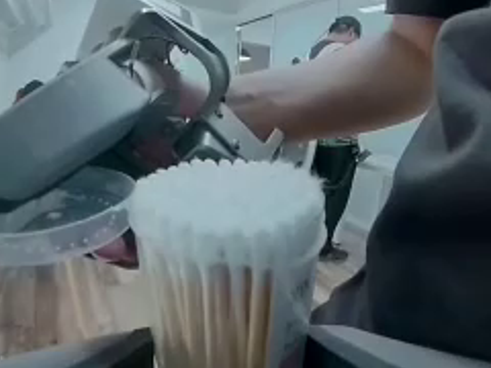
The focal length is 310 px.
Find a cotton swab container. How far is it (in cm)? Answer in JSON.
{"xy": [232, 238], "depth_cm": 7.6}
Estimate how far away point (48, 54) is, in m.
3.305
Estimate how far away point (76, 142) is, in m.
0.094
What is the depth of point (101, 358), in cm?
7.9
